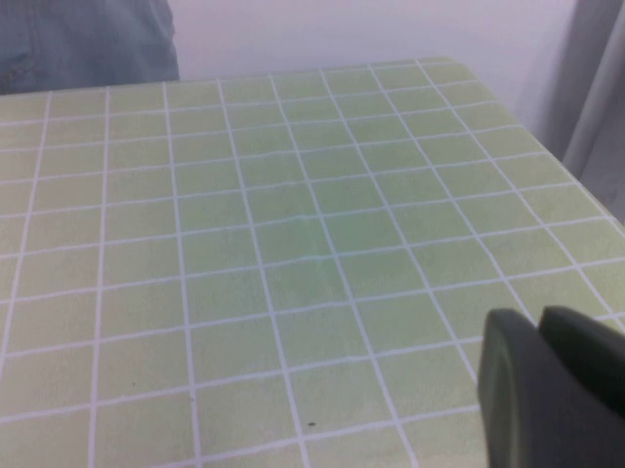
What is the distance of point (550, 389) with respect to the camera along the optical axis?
3.30 inches

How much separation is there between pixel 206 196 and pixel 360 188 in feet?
0.484

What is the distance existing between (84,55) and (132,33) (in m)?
0.064

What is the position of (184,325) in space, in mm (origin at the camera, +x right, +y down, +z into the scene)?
(-84, 60, 414)

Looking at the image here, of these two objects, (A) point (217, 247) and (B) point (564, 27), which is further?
(B) point (564, 27)

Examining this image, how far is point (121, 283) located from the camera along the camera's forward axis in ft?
1.453

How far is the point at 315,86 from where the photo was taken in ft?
2.457

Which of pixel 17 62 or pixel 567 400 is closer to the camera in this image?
pixel 567 400

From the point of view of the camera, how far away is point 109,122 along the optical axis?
63.2cm

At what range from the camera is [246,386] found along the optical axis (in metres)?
0.376

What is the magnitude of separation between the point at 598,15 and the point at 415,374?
2.374 feet

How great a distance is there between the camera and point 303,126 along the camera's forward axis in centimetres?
66.1

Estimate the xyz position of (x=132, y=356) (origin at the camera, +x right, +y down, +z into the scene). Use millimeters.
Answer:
(-113, 77, 390)

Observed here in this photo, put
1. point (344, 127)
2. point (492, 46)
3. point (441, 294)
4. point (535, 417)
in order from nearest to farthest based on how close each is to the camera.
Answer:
1. point (535, 417)
2. point (441, 294)
3. point (344, 127)
4. point (492, 46)

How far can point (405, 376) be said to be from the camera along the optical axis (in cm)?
39.0

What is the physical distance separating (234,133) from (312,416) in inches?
14.35

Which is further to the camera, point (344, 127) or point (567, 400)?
point (344, 127)

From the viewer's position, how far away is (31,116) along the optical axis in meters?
0.630

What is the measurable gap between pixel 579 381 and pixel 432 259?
1.319ft

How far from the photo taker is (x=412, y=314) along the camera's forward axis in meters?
0.436

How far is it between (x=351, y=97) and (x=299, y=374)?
0.440 meters

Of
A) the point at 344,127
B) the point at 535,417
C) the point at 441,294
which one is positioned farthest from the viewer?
the point at 344,127

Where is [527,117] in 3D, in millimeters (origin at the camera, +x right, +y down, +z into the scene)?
(360, -199, 953)
